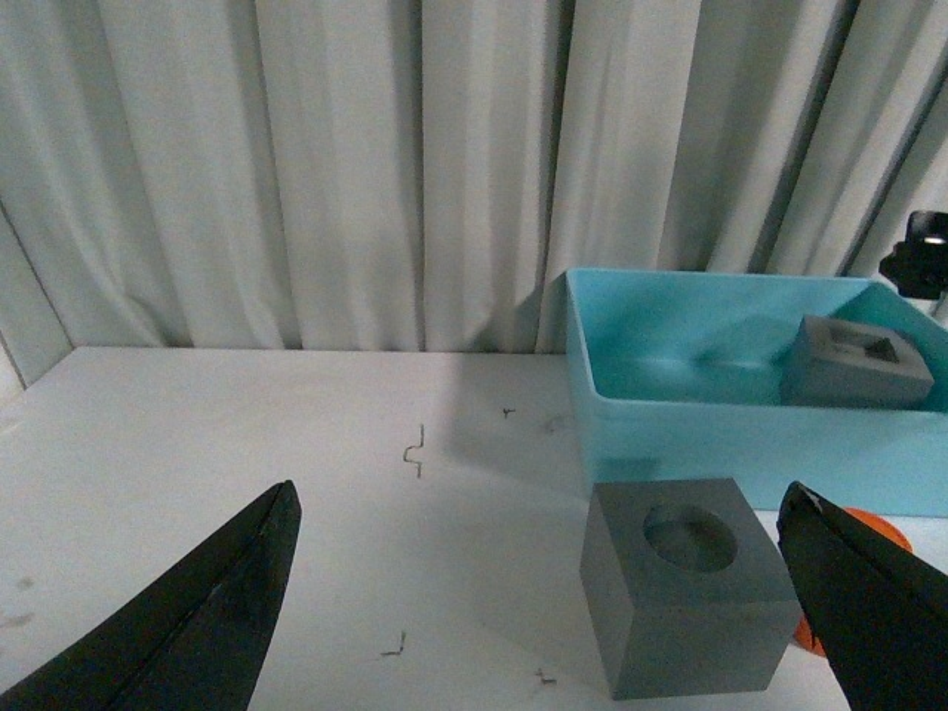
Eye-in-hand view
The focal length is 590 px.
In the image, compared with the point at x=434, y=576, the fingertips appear higher.
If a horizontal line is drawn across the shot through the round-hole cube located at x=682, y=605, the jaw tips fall above it.
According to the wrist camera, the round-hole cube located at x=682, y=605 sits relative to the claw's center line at 17.8 centimetres down.
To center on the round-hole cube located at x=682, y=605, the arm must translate right.
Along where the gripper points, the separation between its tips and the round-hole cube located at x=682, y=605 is 11.4 centimetres.
